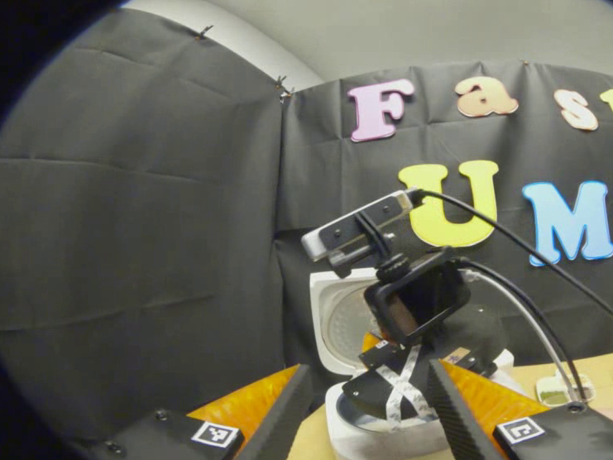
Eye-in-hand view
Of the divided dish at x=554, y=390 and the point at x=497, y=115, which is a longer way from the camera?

The point at x=497, y=115.

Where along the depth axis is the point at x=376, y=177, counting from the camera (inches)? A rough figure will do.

38in.

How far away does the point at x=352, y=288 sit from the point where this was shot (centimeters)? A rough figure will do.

47cm.

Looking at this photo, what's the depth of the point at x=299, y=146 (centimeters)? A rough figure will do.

116cm.

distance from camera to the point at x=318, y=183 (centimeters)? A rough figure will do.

108cm.

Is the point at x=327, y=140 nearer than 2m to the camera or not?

Yes.

